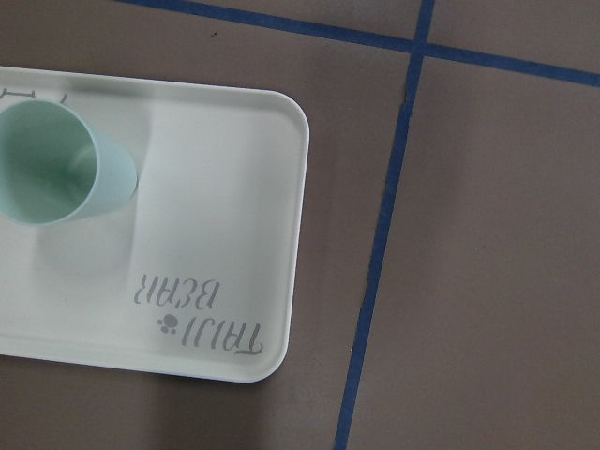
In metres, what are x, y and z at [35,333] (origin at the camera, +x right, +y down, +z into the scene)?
(-0.213, 0.088, 0.346)

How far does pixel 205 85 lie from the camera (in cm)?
33.7

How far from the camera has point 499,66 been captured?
13.29 inches

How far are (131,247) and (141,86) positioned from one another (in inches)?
4.98

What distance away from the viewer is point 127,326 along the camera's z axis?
0.345 meters

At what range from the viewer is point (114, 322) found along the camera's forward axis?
34.5 cm

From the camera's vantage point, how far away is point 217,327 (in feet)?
1.126

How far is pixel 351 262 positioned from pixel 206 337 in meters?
0.129

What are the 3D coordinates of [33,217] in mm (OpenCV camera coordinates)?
(-174, -4, 281)

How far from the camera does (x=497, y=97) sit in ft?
1.108

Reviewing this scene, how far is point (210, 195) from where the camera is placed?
1.124 feet

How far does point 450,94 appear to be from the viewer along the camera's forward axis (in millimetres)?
339

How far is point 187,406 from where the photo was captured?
13.59 inches

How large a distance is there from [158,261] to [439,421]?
255 millimetres

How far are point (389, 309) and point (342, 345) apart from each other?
0.046 m

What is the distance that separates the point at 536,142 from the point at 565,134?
0.023 metres

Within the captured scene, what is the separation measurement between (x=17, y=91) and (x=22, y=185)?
101 millimetres

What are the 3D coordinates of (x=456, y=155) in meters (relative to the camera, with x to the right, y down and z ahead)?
(0.121, -0.053, 0.339)
